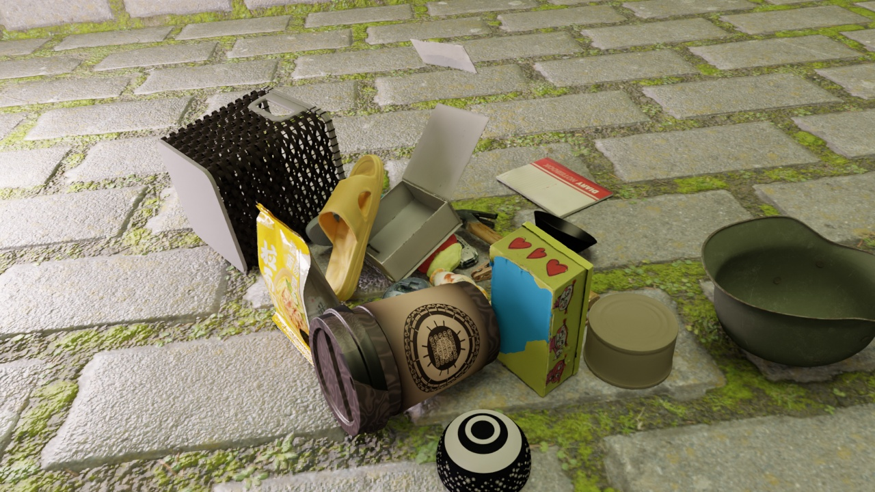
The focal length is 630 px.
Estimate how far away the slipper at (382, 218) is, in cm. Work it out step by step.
Edges: (310, 240), (422, 191)
Actual span across the line of sight ≈ 23.8 cm
Span in the image = √((422 − 310)² + (240 − 191)²) = 122 px
Depth = focal length × actual span / span in the image = 630 × 23.8 / 122 = 122.9 cm
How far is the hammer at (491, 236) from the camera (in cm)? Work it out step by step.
Edges: (456, 210), (598, 298)
Actual span across the line of sight ≈ 29.7 cm
Span in the image = √((598 − 456)² + (298 − 210)²) = 167 px
Depth = focal length × actual span / span in the image = 630 × 29.7 / 167 = 112.0 cm
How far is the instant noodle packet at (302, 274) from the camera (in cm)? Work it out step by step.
Edges: (257, 204), (313, 363)
Actual span across the line of sight ≈ 25.7 cm
Span in the image = √((313 − 257)² + (363 − 204)²) = 169 px
Depth = focal length × actual span / span in the image = 630 × 25.7 / 169 = 95.8 cm
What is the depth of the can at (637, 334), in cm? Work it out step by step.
Edges: (631, 292), (631, 389)
Actual span across the line of sight ≈ 14.1 cm
Span in the image = 389 − 292 = 97 px
Depth = focal length × actual span / span in the image = 630 × 14.1 / 97 = 91.6 cm
